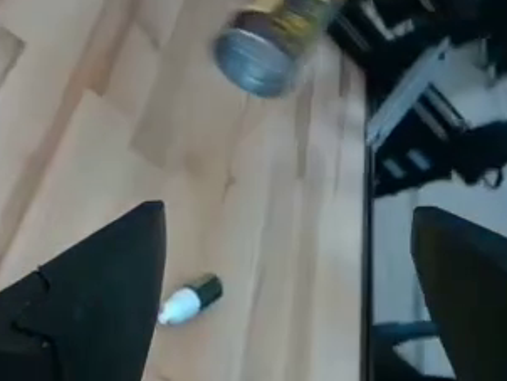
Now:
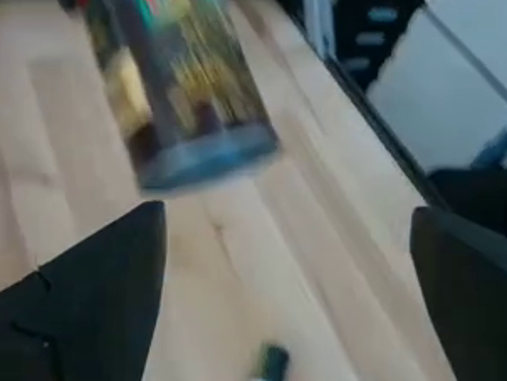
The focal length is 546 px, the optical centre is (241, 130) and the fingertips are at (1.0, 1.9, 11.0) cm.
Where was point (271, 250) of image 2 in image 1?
[250, 225]
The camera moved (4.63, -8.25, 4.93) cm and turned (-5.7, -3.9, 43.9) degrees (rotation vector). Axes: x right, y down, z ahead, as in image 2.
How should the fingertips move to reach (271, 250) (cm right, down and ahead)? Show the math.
In image 1: (250, 225)
Lens distortion: small
Without the rotation = (250, 225) rotated by (5.7, 3.9, -43.9) degrees = (327, 129)
Shift in y = 129 - 250 = -121 px
Pixels from centre = 129 - 130 = -1 px
Depth = (focal length * move down - pixels from centre * move ahead) / shift = (546 * (-8.25) - (-1) * 4.93) / (-121) = (-4504.5 - (-4.93)) / (-121) = -4499.57 / (-121) = 37.2 cm
Right of the camera = (x - centre x) * depth / focal length = (271 - 241) * 37.2 / 546 = 2.0 cm
Down from the camera = (y - centre y) * depth / focal length = (250 - 130) * 37.2 / 546 = 8.2 cm
From the fingertips = (right, down, depth) - fingertips = (2.0, 8.2, 37.2) - (1.0, 1.9, 11.0) = (1.0, 6.3, 26.2) cm
If I closed now, would that point be between the fingertips? no
